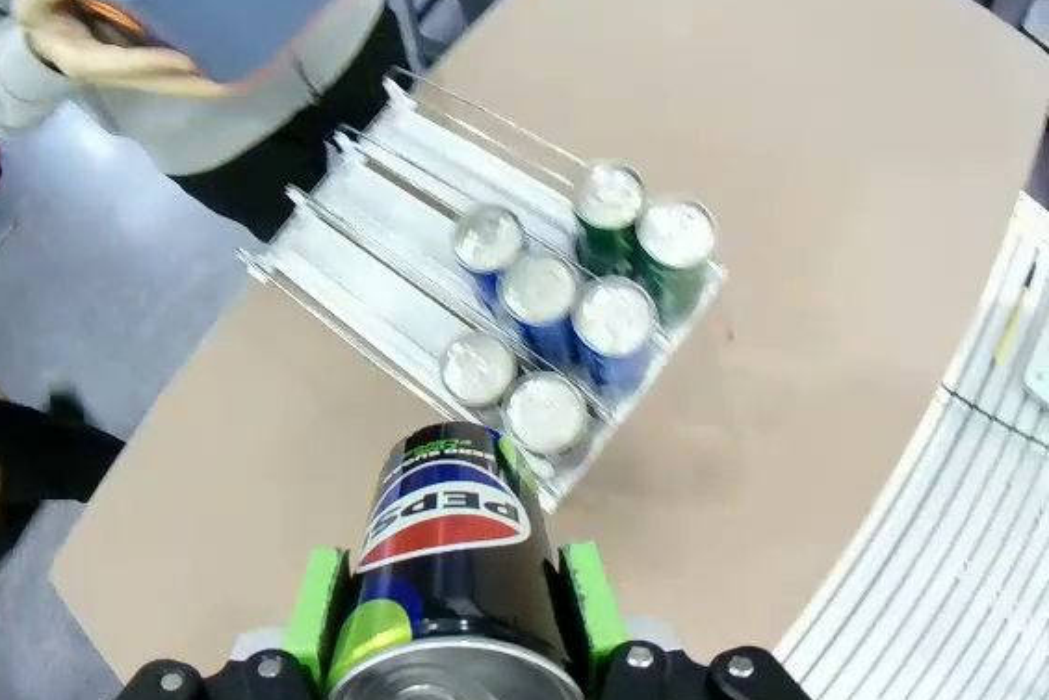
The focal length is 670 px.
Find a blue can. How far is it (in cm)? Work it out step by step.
Pixel: (613, 320)
Opposite edges: (576, 336), (654, 336)
Size in pixels = 654 − 576 = 78 px
Actual size ≈ 4.9 cm
Distance = focal length × actual size / size in pixels = 670 × 4.9 / 78 = 42.1 cm
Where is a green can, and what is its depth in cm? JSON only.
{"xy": [674, 231], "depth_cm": 41.5}
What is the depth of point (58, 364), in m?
1.83
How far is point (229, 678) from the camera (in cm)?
10.2
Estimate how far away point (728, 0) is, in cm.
60.7
